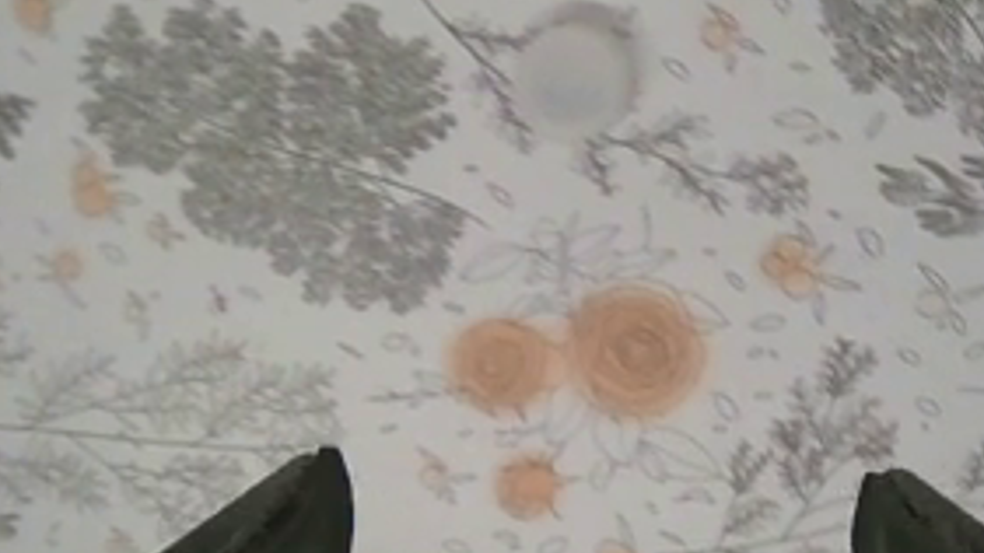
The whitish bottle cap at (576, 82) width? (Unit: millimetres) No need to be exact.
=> 36 mm
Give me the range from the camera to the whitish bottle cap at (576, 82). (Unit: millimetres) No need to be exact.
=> 387 mm
